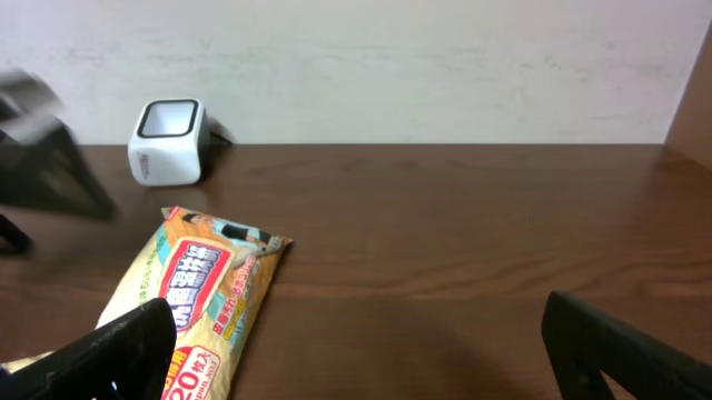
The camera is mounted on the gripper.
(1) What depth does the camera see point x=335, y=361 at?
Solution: roughly 26.1 centimetres
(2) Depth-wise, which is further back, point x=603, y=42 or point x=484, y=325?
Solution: point x=603, y=42
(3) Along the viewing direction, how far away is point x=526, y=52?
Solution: roughly 54.0 centimetres
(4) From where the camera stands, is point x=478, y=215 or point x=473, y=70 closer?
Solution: point x=478, y=215
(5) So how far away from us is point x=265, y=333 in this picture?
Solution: roughly 28.2 centimetres
